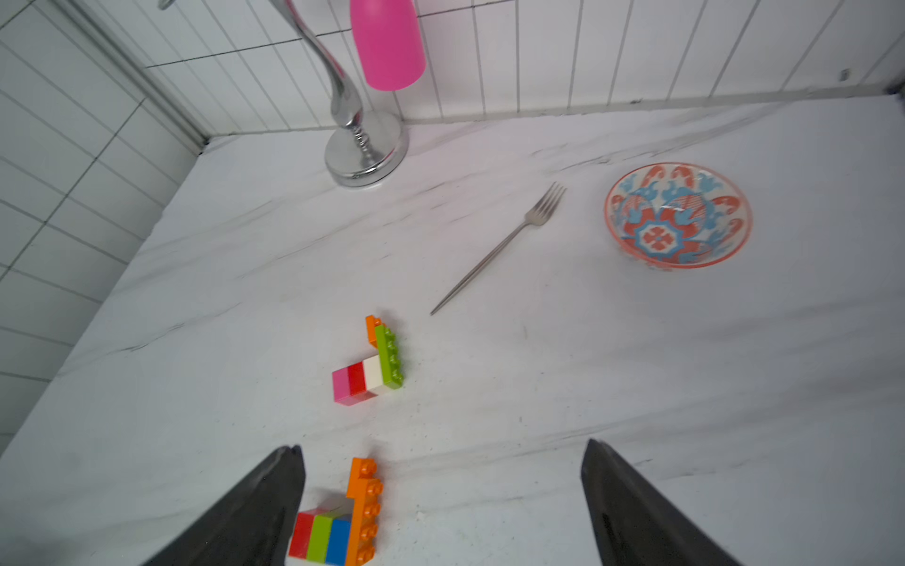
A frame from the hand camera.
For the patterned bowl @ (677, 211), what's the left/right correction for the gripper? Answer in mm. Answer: right: 256
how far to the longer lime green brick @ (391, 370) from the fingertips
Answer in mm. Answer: 255
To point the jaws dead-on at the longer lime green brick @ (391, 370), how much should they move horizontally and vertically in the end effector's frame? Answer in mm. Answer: left: 56 and down: 143
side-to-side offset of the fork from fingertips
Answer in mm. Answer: right: 123
